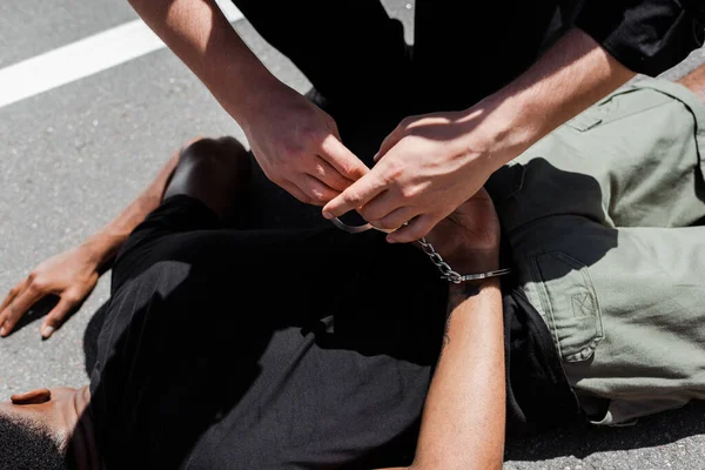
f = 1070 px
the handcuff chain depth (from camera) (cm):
107.4
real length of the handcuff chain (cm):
6.0
